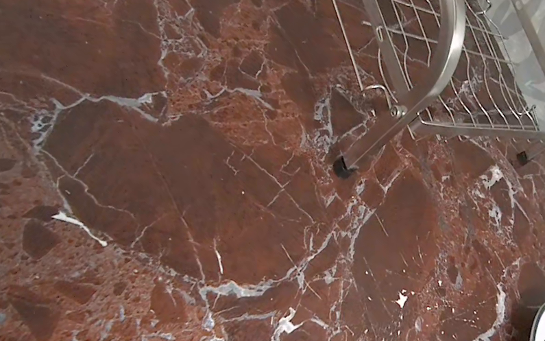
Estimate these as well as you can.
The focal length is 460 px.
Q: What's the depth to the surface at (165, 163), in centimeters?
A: Somewhere near 30.3 cm.
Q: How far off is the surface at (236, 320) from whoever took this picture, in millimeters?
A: About 281 mm.
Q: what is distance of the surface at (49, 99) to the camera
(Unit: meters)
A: It's about 0.288 m away.
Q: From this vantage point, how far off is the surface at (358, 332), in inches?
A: Estimated at 12.5 in.
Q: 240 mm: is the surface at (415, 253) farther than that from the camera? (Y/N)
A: Y
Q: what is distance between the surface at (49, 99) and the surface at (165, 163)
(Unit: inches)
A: The distance is about 2.5 in.
